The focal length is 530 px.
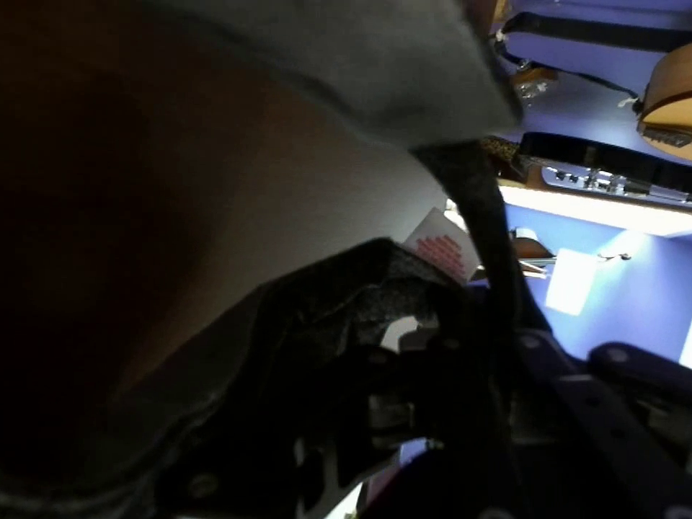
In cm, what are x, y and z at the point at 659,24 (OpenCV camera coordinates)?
(32.2, -24.2, 53.4)

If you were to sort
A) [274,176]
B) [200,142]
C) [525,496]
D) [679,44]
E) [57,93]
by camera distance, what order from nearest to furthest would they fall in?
[525,496] < [57,93] < [200,142] < [274,176] < [679,44]

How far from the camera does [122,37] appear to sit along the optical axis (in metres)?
0.118

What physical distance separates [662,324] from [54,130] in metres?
3.936

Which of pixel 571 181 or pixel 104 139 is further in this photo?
pixel 571 181

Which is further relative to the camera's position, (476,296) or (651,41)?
(651,41)

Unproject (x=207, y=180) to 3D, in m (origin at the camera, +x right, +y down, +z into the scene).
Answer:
(-0.041, -0.023, 0.159)

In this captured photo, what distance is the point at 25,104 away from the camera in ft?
0.344

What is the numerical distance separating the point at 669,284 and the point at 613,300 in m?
0.380

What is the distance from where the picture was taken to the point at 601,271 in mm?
3645

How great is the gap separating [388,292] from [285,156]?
2.56 inches

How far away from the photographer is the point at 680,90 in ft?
1.628

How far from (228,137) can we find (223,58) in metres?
0.023

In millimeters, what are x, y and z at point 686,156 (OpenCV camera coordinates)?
(417, -126, 634)

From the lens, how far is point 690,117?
20.64 inches

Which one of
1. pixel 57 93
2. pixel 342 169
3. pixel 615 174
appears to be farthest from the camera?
pixel 615 174

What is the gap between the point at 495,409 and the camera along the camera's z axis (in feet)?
0.312

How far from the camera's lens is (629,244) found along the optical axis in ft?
11.544

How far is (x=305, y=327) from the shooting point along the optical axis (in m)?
0.142

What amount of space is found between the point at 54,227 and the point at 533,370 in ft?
0.362

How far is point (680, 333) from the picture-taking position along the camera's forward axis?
10.768 ft

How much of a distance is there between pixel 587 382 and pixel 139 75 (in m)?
0.118

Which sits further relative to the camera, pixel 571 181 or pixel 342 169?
pixel 571 181
